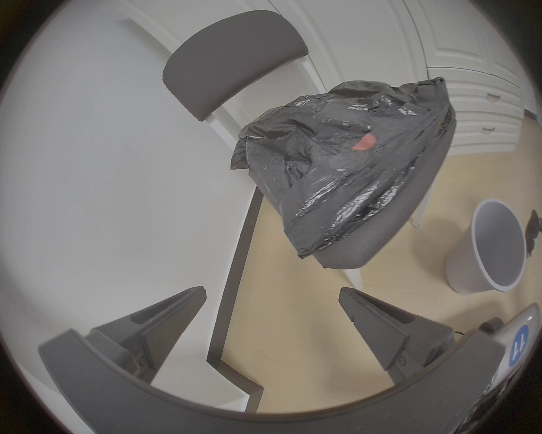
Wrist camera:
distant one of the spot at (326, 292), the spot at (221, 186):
spot at (221, 186)
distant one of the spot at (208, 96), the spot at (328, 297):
spot at (328, 297)
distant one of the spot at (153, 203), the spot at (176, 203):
spot at (176, 203)
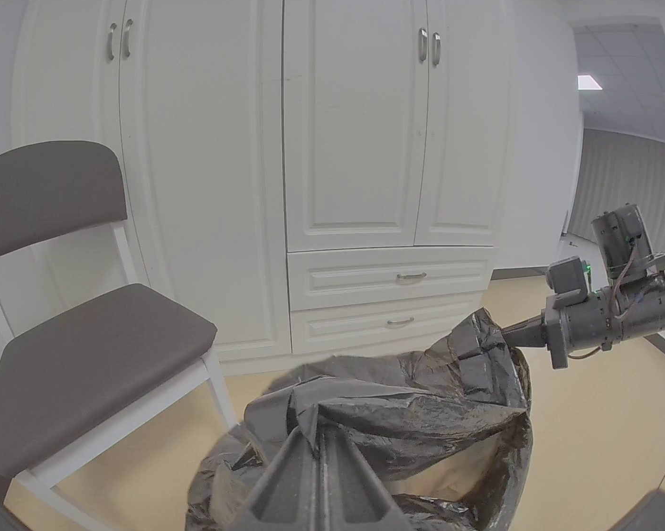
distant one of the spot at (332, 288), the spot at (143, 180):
spot at (332, 288)
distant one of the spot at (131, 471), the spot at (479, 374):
spot at (131, 471)
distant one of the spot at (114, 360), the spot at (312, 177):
spot at (312, 177)
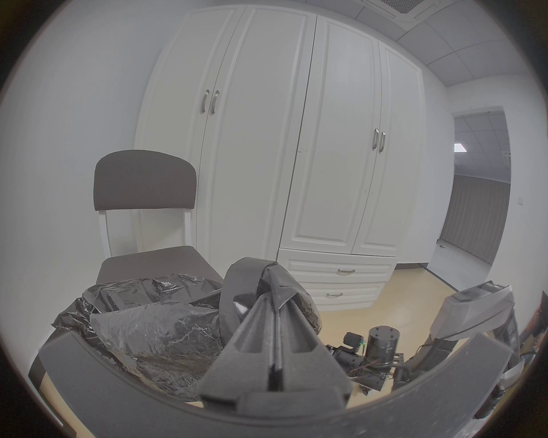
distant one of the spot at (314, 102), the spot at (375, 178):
spot at (375, 178)
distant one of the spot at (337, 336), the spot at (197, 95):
spot at (337, 336)
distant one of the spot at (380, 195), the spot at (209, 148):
spot at (380, 195)
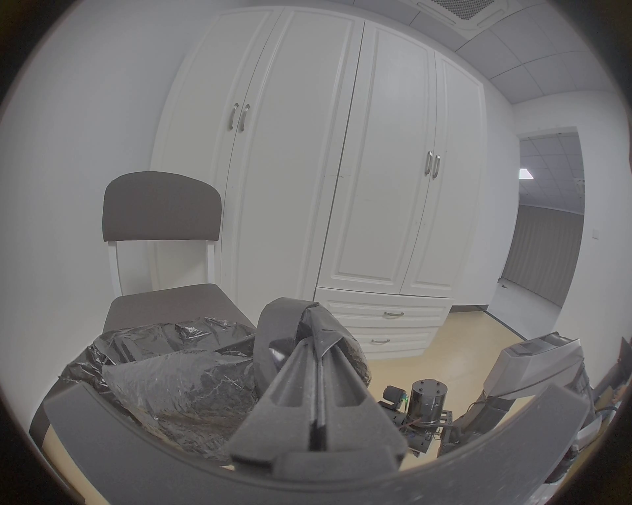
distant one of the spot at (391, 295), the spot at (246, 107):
spot at (391, 295)
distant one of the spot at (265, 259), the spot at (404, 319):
spot at (404, 319)
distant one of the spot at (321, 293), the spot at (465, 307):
spot at (465, 307)
